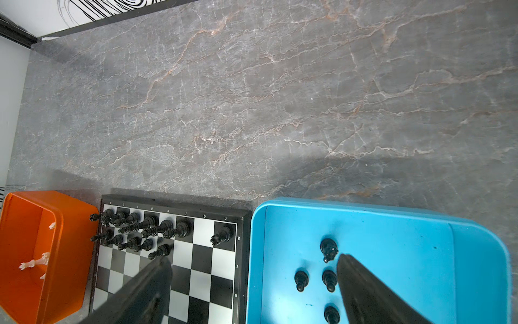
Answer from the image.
Operator: Where the board at (207, 298) is the reference, is the blue tray at (434, 255) right or left of it in the photo?
Robot: right
Operator: Compared with the blue tray at (434, 255), which side is the pawn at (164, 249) on in the image, left or right?
Robot: left
Operator: With respect to the picture, does the pawn head down or up to reach the board at (207, 298)?
Robot: down
Operator: Which way, closer to the camera or farther from it, must the blue tray at (434, 255) be carried to arrive at the pawn?
Robot: farther
